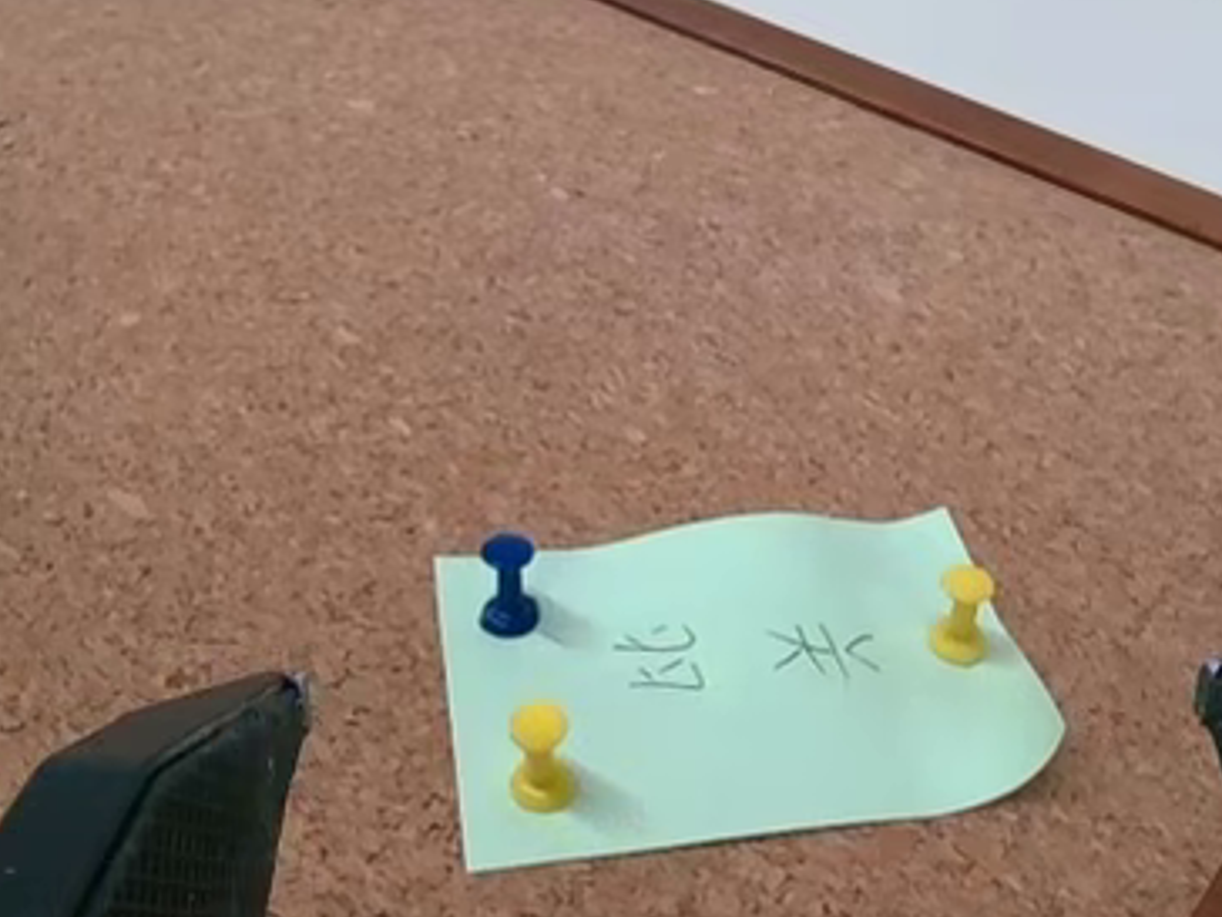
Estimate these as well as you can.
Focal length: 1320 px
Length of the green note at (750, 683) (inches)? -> Approx. 2.9in.
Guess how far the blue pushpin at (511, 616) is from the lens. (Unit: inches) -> Approx. 6.8in.
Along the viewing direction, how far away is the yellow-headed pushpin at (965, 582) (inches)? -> Approx. 6.6in.
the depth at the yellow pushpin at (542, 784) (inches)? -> Approx. 6.0in.
